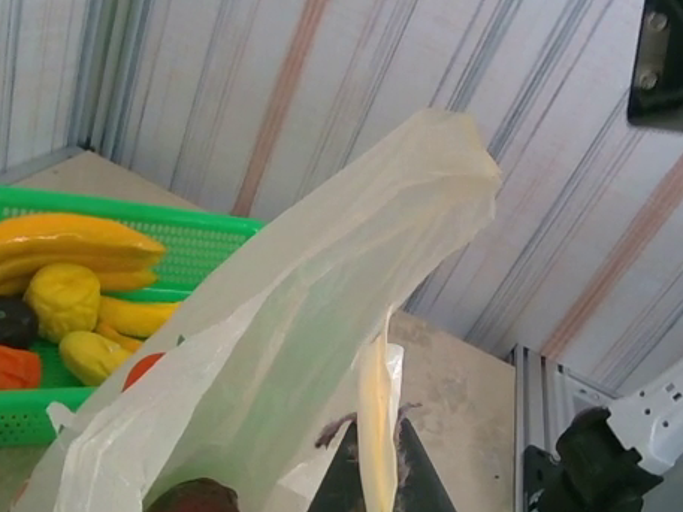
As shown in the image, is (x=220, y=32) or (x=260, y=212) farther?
(x=260, y=212)

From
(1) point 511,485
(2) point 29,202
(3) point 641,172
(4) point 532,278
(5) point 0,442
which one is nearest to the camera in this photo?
(5) point 0,442

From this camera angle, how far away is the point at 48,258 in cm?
55.2

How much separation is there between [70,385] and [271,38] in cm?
50.6

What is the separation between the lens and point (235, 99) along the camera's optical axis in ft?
2.750

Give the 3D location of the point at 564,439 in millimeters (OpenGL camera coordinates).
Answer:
(224, -185, -576)

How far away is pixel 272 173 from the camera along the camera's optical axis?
2.866ft

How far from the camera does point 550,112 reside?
28.95 inches

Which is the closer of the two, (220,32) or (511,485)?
(511,485)

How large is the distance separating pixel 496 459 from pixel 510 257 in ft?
0.957

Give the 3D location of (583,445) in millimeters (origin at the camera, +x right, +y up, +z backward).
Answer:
(233, -183, -551)

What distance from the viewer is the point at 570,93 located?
719 millimetres

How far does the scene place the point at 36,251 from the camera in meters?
0.540

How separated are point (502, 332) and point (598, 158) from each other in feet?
0.978

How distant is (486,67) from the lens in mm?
732

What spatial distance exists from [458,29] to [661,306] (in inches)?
19.03

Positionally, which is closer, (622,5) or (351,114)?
(622,5)

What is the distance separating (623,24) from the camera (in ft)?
2.202

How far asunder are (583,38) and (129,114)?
65.0 cm

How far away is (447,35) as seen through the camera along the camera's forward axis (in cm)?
72.9

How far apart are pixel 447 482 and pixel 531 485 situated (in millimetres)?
107

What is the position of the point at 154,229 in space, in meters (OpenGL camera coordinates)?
(-0.202, 0.030, -0.642)

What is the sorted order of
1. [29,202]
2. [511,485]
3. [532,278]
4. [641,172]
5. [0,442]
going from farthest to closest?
[532,278]
[641,172]
[511,485]
[29,202]
[0,442]
